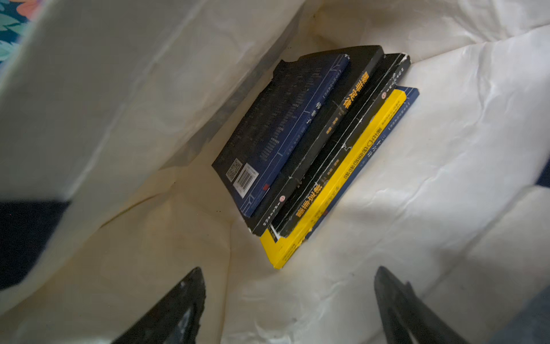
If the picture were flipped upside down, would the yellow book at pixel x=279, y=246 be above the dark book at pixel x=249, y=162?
Yes
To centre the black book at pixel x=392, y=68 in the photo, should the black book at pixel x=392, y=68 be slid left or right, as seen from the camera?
Left
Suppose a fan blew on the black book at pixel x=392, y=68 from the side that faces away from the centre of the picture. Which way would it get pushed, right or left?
Left
